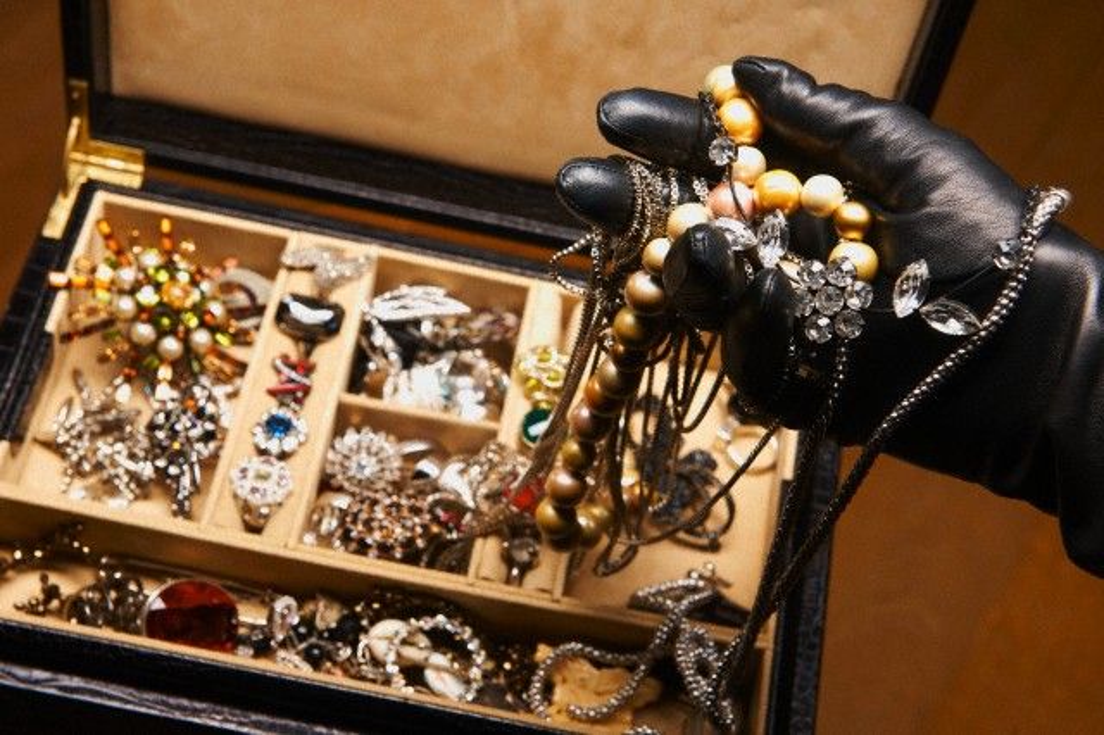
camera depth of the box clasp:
1.047 m
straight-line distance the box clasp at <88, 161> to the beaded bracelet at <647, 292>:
0.326 m
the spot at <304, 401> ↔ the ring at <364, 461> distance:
0.039 m
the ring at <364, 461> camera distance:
1.013 m
